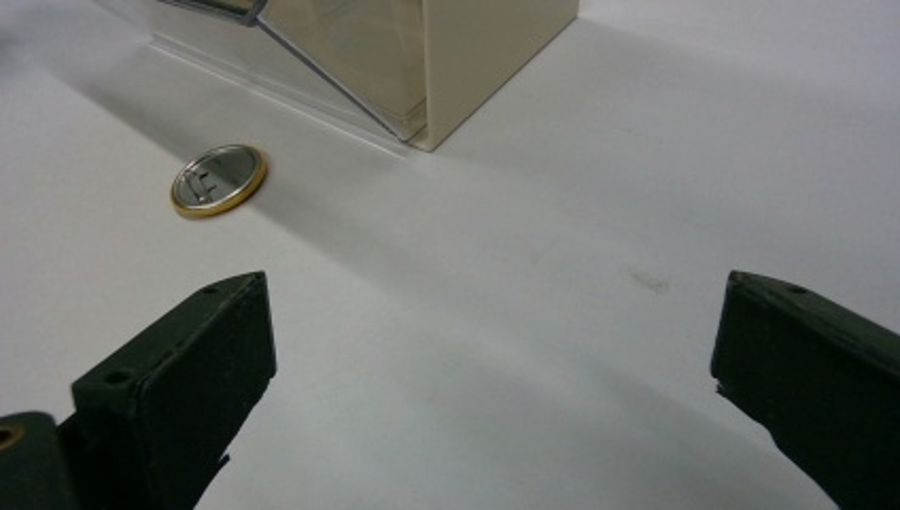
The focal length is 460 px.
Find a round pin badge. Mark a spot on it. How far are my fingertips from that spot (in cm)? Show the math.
Where the fingertips would meet: pixel (485, 281), depth ≈ 11.2 cm
Round pin badge: pixel (219, 177), depth ≈ 20.3 cm
Forward = object depth - fingertip depth = 20.3 - 11.2 = 9.1 cm
Right of the fingertips ≈ -11.0 cm
Down from the fingertips ≈ -4.1 cm
Distance = √(forward² + right² + down²) = √(9.1² + (-11.0)² + (-4.1)²) = 14.9 cm
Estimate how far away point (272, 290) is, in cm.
16.3
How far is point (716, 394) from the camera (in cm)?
11.7
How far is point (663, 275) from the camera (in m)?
0.142
